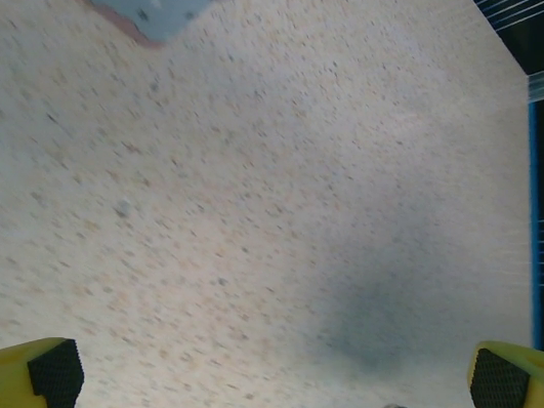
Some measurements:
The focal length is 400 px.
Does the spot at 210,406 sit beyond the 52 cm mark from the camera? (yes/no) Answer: no
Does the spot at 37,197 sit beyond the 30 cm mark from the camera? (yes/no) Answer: no
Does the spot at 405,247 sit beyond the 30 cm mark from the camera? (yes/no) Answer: yes
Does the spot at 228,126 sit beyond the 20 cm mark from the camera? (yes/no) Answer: yes
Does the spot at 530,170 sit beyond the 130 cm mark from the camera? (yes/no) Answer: no
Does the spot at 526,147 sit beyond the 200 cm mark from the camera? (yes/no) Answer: no
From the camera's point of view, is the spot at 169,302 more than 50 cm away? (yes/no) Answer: no
